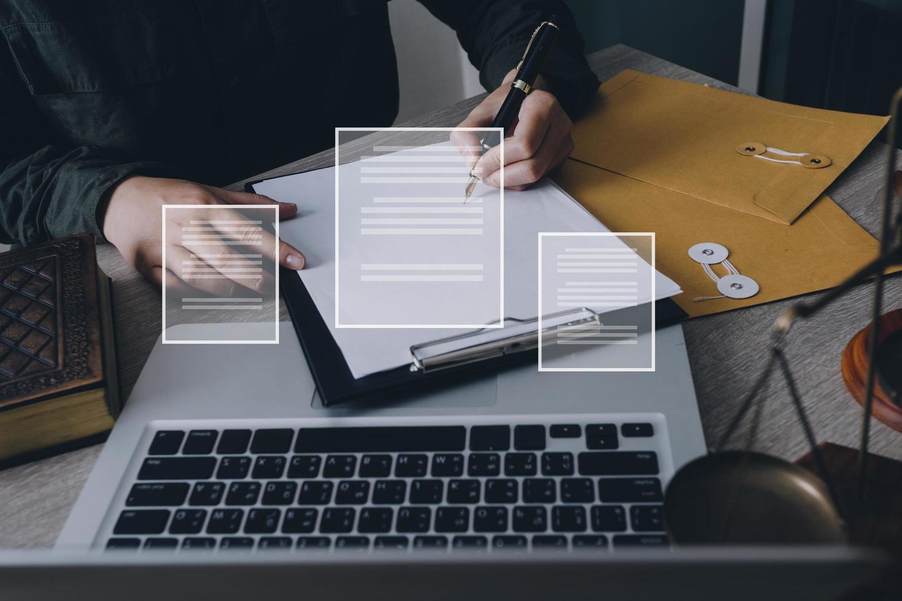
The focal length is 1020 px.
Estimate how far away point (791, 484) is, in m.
0.465
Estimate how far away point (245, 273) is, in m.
0.681
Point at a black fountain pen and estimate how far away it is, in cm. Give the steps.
Position in the image: (518, 89)
Endpoints: (464, 201), (554, 17)
Span in pixels = sqrt((554 - 464)^2 + (201 - 17)^2) = 205 px
Real span: about 15.5 cm
Depth = focal length * real span / span in pixels = 1020 * 15.5 / 205 = 77.1 cm
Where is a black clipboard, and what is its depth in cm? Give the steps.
Position in the image: (403, 375)
Endpoints: (302, 346), (685, 317)
Span in pixels = sqrt((685 - 302)^2 + (346 - 317)^2) = 384 px
Real span: about 22.3 cm
Depth = focal length * real span / span in pixels = 1020 * 22.3 / 384 = 59.2 cm
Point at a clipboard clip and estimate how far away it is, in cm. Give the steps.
Position in the image: (493, 341)
Endpoints: (410, 365), (598, 314)
Span in pixels = sqrt((598 - 410)^2 + (365 - 314)^2) = 195 px
Real span: about 11.4 cm
Depth = focal length * real span / span in pixels = 1020 * 11.4 / 195 = 59.6 cm
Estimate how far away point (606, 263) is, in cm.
64.4
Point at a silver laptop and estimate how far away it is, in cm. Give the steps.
Position in the image: (387, 458)
Endpoints: (94, 471), (702, 449)
Span in pixels = sqrt((702 - 94)^2 + (471 - 449)^2) = 608 px
Real span: about 32.7 cm
Depth = focal length * real span / span in pixels = 1020 * 32.7 / 608 = 54.9 cm
